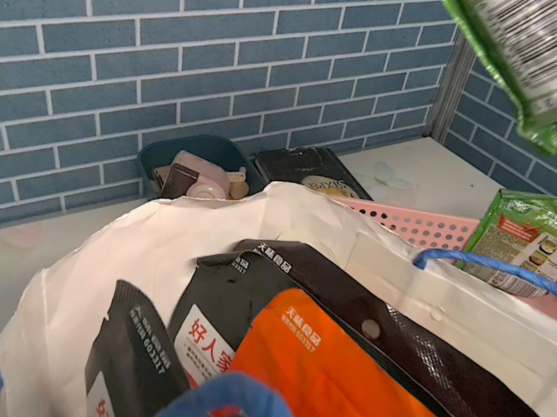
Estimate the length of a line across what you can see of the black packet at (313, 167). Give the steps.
True span: about 16.8 cm
Endpoints: (257, 154), (355, 178)
Span in pixels = sqrt((355 - 257)^2 + (178 - 154)^2) = 101 px
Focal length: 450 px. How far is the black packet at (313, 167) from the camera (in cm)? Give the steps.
Depth = focal length * true span / span in pixels = 450 * 16.8 / 101 = 74.9 cm
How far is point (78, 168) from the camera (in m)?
0.668
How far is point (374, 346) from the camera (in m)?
0.209
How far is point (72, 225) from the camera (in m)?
0.639
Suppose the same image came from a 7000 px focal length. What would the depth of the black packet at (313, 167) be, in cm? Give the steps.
Depth = focal length * true span / span in pixels = 7000 * 16.8 / 101 = 1164.4 cm
